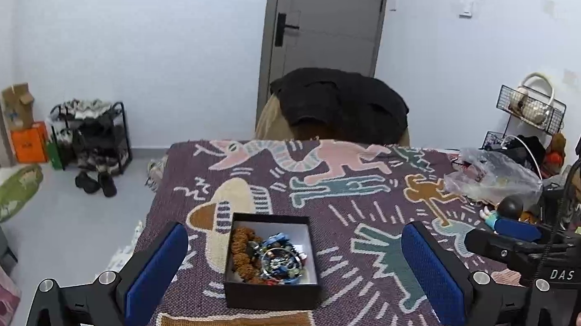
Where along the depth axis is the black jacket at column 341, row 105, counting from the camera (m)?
Around 0.822 m.

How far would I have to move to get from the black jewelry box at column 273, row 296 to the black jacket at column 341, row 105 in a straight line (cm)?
Around 67.7 cm.

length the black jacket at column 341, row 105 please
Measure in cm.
Around 48.2 cm.

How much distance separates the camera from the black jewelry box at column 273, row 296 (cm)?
Around 24.1 cm.

